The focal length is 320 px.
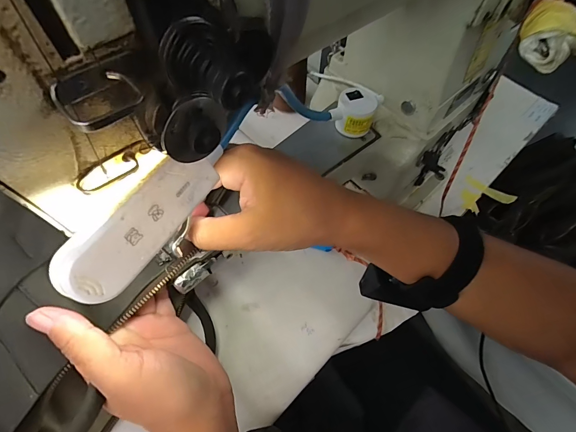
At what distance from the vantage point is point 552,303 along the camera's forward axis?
0.231 meters

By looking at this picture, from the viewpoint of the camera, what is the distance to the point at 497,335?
0.808 ft

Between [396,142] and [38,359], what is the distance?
340mm

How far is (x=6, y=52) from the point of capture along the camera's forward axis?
8.8 cm

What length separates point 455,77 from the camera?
0.291 metres

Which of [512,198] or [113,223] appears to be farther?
[512,198]

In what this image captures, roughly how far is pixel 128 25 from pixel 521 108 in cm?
67.8

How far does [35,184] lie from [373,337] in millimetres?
351

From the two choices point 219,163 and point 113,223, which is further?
point 219,163

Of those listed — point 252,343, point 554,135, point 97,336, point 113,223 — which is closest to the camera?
point 113,223

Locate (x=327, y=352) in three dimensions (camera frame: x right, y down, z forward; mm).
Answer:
(44, 151, 343)

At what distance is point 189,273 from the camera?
0.257 m

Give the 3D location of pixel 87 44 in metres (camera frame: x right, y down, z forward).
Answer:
(-0.055, -0.047, 0.099)

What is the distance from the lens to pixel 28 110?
99 millimetres

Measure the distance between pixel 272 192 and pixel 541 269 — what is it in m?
0.226

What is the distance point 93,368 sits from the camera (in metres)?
0.192

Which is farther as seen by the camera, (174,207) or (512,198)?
(512,198)

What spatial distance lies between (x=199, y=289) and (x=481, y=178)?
1.497 feet

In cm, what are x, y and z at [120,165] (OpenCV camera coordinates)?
(-6.7, -2.0, 14.1)

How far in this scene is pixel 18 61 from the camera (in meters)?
0.091

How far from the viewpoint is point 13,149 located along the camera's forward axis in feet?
0.344

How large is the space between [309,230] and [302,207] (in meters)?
0.017

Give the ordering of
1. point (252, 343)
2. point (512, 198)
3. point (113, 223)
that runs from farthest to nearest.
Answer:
1. point (512, 198)
2. point (252, 343)
3. point (113, 223)
